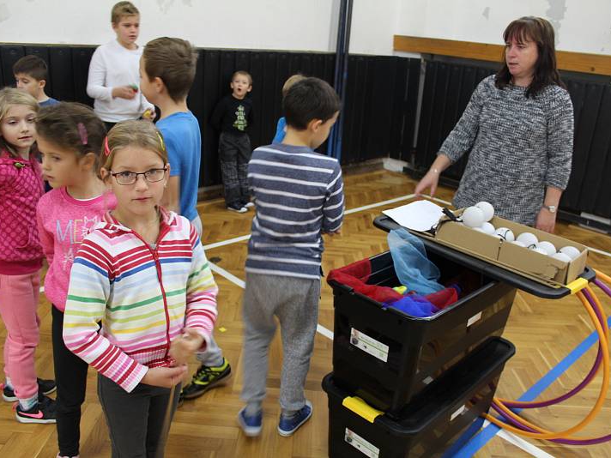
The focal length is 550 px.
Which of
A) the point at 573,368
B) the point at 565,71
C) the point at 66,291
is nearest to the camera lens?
the point at 66,291

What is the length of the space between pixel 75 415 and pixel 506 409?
184 cm

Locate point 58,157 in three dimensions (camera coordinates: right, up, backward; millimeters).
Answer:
(-772, 224, -1734)

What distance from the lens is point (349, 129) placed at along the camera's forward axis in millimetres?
6541

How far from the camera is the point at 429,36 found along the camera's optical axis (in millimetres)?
6722

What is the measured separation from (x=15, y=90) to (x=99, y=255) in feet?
3.91

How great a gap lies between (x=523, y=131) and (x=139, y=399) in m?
1.96

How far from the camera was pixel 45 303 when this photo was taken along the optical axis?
338 cm

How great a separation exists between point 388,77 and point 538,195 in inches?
174

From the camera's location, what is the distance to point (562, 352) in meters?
3.19

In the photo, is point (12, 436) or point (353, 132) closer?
point (12, 436)

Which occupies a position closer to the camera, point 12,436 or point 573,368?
point 12,436

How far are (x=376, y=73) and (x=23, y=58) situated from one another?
3.98m

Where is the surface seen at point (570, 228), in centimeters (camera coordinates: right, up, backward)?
(264, 0, -551)

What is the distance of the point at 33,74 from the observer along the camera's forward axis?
3.74 metres

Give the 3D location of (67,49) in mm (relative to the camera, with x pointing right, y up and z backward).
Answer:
(-1813, 1369, -4220)

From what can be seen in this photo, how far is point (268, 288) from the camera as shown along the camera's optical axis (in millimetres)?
2079

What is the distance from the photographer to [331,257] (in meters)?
4.33

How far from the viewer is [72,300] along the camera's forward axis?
51.7 inches

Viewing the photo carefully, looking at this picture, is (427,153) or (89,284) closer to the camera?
(89,284)

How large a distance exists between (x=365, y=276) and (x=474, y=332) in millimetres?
462

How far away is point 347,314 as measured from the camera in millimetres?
1938

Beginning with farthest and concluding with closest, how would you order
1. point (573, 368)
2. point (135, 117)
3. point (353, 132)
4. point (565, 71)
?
point (353, 132) > point (565, 71) > point (135, 117) > point (573, 368)
